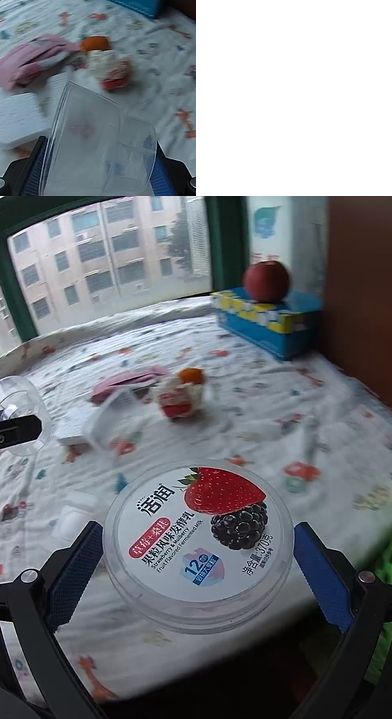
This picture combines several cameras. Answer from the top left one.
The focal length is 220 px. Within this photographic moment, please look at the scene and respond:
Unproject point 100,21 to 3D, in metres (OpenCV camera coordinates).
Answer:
(0.005, -0.148, 0.411)

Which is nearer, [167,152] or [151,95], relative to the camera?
[167,152]

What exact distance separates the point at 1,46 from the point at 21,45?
4.8 cm

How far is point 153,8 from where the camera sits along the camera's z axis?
414 mm

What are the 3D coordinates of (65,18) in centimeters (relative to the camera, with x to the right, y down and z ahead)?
(-6.3, -15.2, 40.6)

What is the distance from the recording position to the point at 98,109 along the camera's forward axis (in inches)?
4.64

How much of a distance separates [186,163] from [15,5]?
42.9cm

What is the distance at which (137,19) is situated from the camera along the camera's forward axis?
0.430 m

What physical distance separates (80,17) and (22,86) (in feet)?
0.661

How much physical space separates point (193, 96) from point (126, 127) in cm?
23.7

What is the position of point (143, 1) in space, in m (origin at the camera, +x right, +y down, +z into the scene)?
(0.094, -0.195, 0.417)

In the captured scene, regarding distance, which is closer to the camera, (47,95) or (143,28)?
(47,95)

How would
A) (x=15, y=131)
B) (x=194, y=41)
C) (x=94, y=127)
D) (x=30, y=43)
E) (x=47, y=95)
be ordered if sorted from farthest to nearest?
(x=194, y=41), (x=30, y=43), (x=47, y=95), (x=15, y=131), (x=94, y=127)

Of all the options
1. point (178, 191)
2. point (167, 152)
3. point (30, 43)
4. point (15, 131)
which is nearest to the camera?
point (178, 191)

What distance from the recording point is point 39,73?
28.9 centimetres

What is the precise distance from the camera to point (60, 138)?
105 millimetres

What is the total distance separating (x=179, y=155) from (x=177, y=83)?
119 millimetres

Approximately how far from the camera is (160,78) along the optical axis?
1.092 feet

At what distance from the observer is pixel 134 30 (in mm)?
402

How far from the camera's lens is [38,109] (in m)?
0.248

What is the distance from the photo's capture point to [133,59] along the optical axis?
0.352 metres

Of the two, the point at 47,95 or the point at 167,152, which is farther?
the point at 47,95

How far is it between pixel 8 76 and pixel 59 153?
0.212 m
